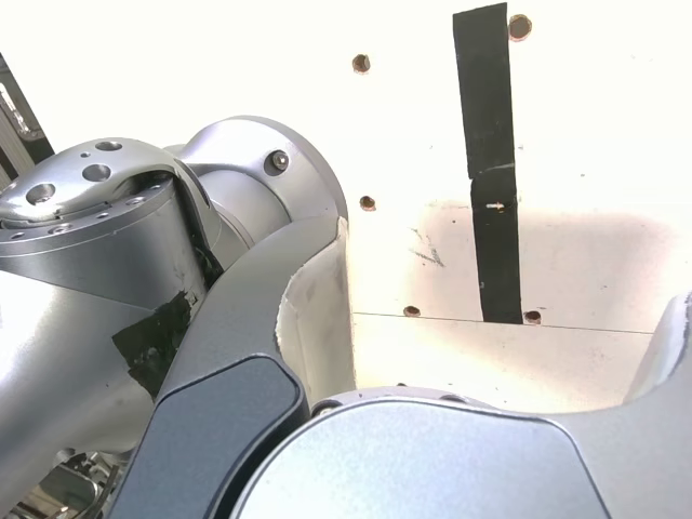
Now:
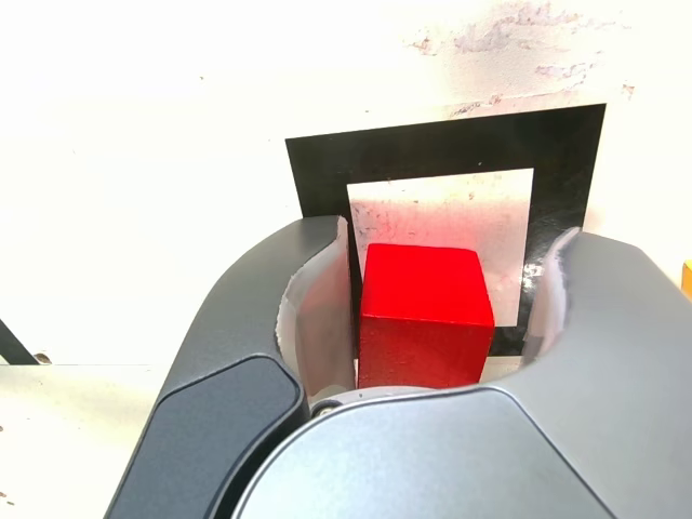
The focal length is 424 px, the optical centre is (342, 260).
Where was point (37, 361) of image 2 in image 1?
[522, 320]
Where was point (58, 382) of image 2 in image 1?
[528, 346]
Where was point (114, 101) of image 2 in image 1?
out of view
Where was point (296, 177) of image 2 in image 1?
out of view
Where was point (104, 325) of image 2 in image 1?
[658, 283]
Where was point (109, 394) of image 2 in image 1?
[585, 366]
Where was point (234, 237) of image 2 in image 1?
out of view
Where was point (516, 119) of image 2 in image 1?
out of view
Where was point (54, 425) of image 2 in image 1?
[476, 394]
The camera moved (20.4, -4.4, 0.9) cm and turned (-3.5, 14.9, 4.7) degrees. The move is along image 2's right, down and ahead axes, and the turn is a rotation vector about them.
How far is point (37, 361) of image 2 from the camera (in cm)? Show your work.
Match in image 1: (522, 320)
Lens distortion: small
Without the rotation = (522, 320) rotated by (3.5, -14.9, -4.7) degrees = (405, 281)
Parallax in x = 405 - 37 = 368 px
Pixels from centre = 405 - 342 = 63 px
Depth = (focal length × move right - pixels from centre × move ahead) / parallax = (424 × 20.4 - 63 × 0.9) / 368 = (8649.6 - 56.7) / 368 = 8592.9 / 368 = 23.4 cm
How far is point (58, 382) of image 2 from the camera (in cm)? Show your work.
Match in image 1: (528, 346)
Lens distortion: small
Without the rotation = (528, 346) rotated by (3.5, -14.9, -4.7) degrees = (411, 304)
Parallax in x = 411 - 58 = 353 px
Pixels from centre = 411 - 342 = 69 px
Depth = (focal length × move right - pixels from centre × move ahead) / parallax = (424 × 20.4 - 69 × 0.9) / 353 = (8649.6 - 62.1) / 353 = 8587.5 / 353 = 24.3 cm
